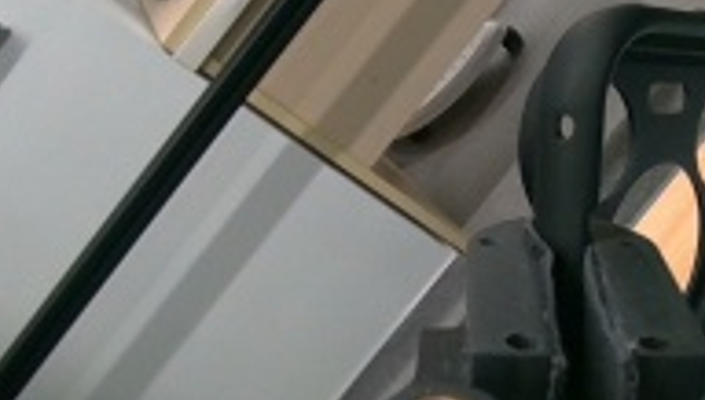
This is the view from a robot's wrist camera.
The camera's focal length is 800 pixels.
Query: what depth is the point at (27,258) at
A: 0.54 m B: 0.85 m C: 1.33 m D: 0.34 m
Result: C
Query: what depth is the point at (111,163) at
A: 1.31 m B: 0.82 m
Result: A
Query: what depth is the point at (611,361) at
A: 0.08 m B: 0.04 m
Result: A
